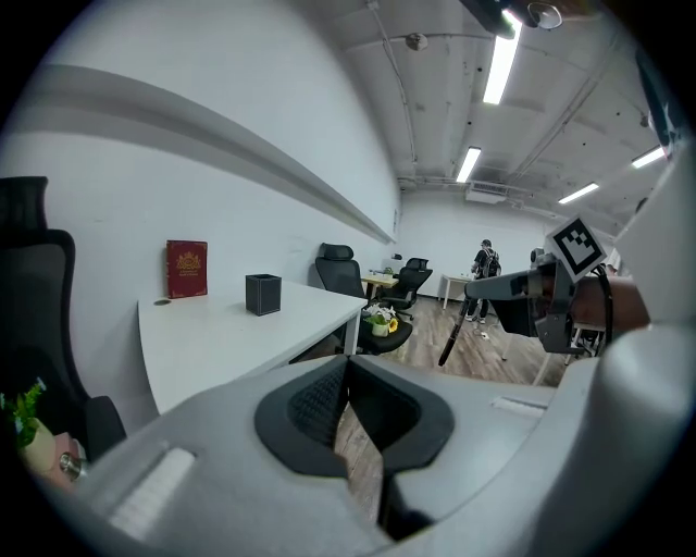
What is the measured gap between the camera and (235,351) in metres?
0.279

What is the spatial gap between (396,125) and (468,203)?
10.768 ft

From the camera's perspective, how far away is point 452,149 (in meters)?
2.447

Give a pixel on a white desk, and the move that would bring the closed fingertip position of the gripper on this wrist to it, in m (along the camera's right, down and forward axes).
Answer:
[206,336], offset (-0.341, 0.089, 0.191)

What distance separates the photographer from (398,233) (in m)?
4.709

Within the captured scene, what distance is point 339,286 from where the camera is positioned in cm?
141.3

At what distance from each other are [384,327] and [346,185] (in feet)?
4.128

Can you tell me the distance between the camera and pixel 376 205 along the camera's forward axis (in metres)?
2.365

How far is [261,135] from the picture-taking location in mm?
563

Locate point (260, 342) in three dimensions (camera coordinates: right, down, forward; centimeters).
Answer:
(-20.0, 15.1, 33.3)

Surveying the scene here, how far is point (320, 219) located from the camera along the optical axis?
1389 mm

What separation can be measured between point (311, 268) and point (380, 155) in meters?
2.211

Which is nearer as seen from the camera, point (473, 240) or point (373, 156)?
point (373, 156)

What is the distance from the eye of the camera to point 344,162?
1290mm

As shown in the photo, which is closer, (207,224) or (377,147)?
(207,224)

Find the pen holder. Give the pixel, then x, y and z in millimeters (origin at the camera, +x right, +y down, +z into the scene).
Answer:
[262, 294], at (-264, 56, 471)

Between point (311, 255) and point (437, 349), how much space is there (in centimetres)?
178.1

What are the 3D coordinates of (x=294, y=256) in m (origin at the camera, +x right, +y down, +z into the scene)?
(-0.397, -0.146, 1.167)

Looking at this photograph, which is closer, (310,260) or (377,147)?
(310,260)
